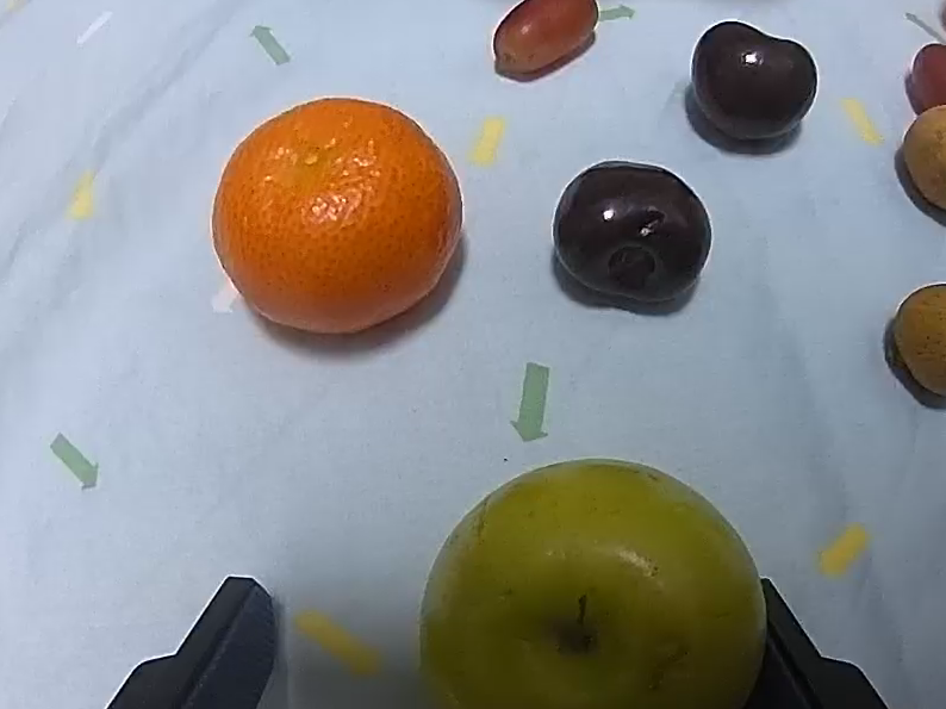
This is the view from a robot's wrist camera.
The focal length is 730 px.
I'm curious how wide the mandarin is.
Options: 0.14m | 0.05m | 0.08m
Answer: 0.05m
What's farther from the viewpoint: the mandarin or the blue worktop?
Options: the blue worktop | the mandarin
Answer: the blue worktop
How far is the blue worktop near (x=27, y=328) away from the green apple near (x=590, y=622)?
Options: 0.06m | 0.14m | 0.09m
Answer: 0.14m
